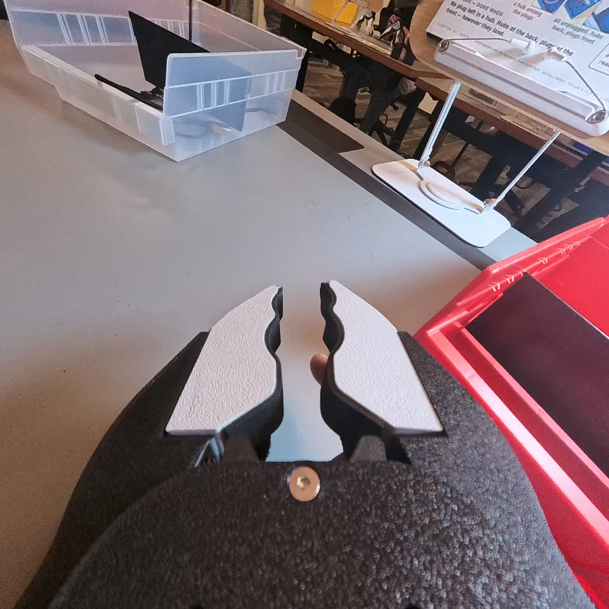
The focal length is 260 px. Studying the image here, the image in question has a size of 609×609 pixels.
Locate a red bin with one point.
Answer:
(487, 296)

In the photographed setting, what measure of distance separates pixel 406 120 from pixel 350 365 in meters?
2.15

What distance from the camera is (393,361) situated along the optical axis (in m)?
0.08

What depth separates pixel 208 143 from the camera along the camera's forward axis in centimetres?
34.0

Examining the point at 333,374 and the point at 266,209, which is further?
the point at 266,209

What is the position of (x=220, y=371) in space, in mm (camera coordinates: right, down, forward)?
(-26, 20, 78)

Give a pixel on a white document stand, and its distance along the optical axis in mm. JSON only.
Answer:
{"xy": [445, 204], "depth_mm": 417}

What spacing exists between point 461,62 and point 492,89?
0.166 feet

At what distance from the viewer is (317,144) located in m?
0.45

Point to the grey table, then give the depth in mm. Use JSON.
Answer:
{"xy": [165, 230], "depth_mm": 241}

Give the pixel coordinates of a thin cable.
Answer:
(190,19)

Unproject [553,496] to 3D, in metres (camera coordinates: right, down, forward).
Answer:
(0.128, 0.099, 0.131)

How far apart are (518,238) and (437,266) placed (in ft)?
0.75

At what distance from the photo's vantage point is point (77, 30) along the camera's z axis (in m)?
0.32

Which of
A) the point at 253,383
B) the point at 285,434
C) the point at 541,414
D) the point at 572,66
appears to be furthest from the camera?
the point at 572,66

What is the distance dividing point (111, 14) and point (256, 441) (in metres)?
0.55

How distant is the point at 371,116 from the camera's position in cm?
206.9

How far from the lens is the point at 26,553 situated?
0.11 meters

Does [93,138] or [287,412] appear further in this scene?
[93,138]

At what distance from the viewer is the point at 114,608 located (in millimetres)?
36

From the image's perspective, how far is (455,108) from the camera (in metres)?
1.31

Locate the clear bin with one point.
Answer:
[230, 85]
